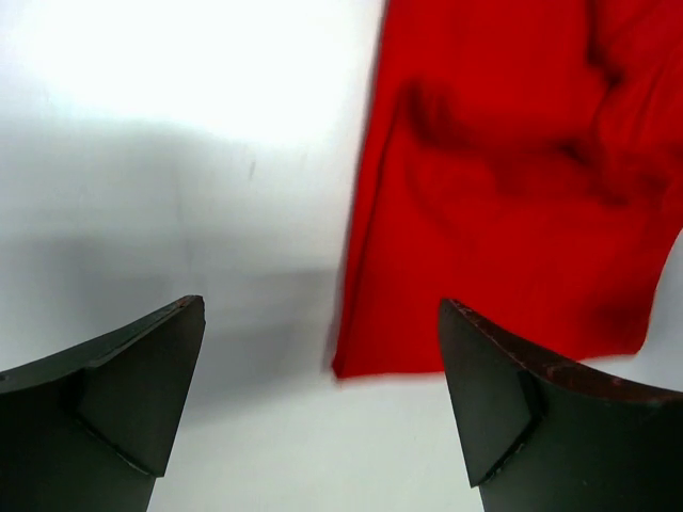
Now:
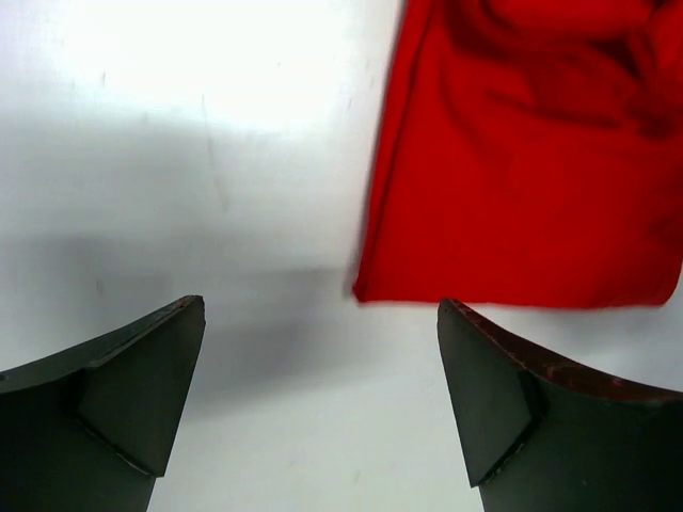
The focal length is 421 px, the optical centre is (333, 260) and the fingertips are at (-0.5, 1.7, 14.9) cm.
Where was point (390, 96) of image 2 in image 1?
[360, 184]
